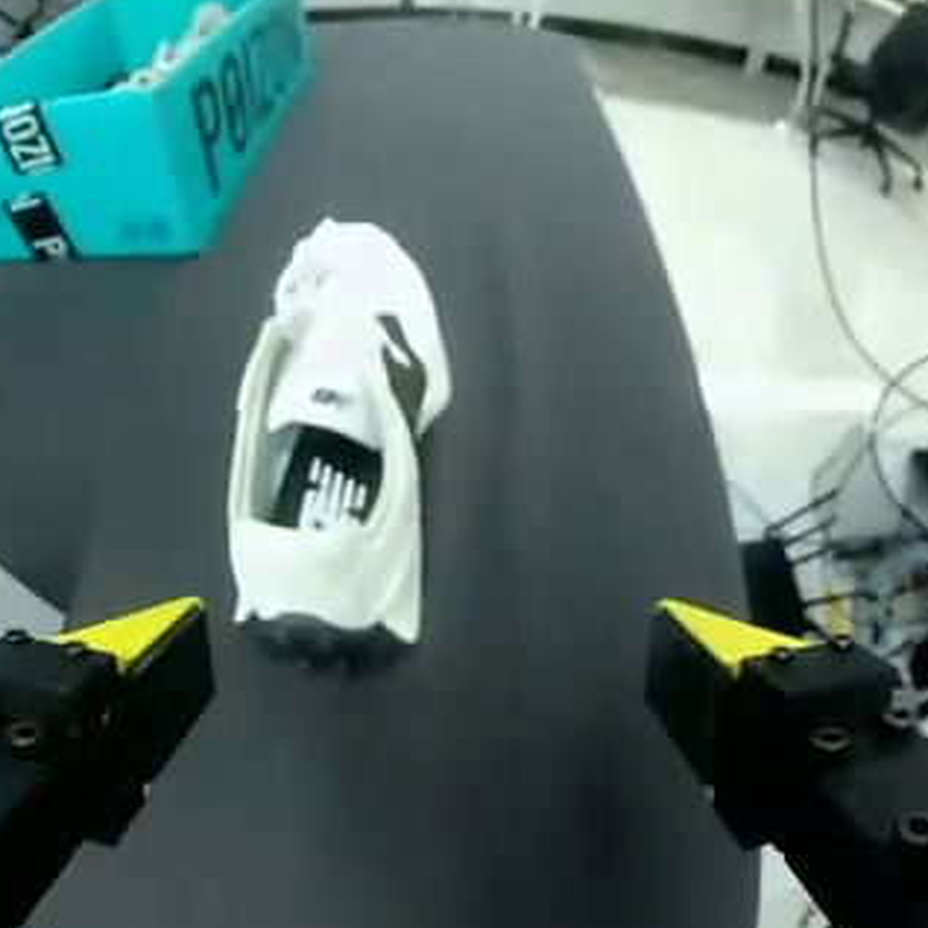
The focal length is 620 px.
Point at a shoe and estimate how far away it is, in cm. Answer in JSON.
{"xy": [346, 384], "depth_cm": 30.4}
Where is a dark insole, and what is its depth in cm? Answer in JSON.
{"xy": [332, 478], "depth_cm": 31.0}
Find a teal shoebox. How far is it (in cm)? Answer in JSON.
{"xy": [54, 165], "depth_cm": 40.9}
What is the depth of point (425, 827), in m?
0.232
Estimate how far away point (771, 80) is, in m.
2.813
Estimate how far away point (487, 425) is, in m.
0.382
